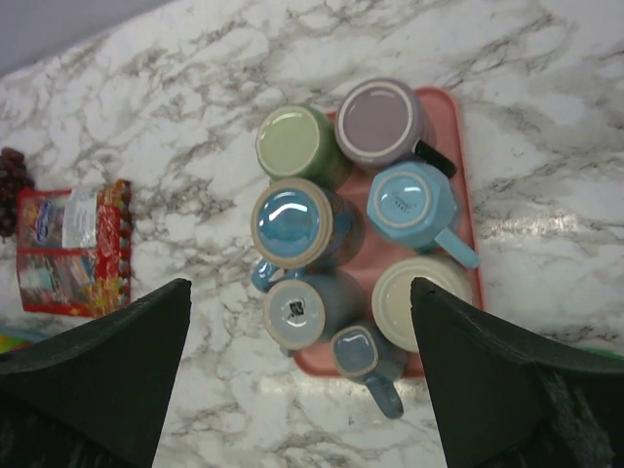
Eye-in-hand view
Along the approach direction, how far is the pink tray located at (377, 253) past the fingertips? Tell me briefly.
18.1 centimetres.
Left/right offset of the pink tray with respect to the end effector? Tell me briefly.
Roughly 7.9 centimetres to the right for the pink tray.
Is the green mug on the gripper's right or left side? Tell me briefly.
The green mug? left.
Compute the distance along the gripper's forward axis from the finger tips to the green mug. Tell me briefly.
Approximately 23.5 centimetres.
